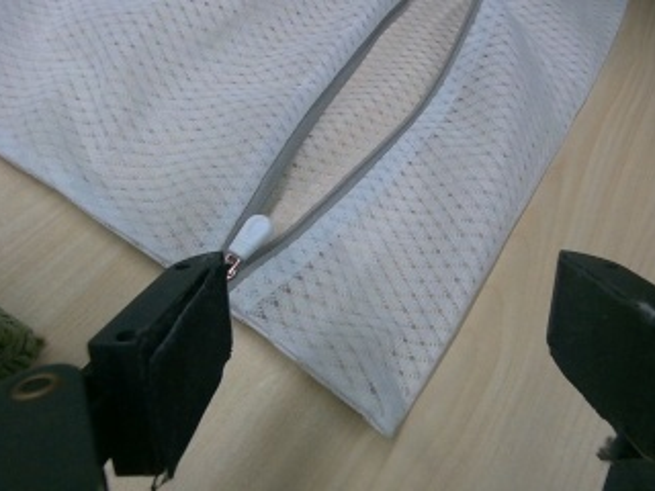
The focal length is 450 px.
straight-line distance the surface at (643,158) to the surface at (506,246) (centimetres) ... 10
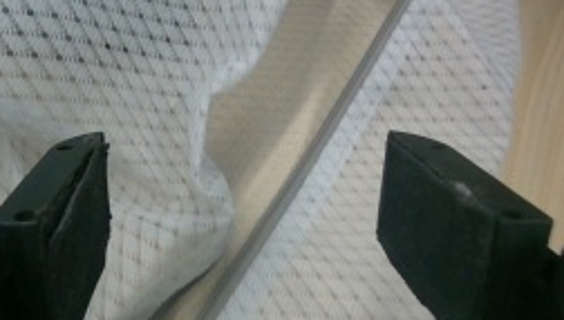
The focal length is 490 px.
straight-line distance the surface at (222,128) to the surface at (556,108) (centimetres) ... 16
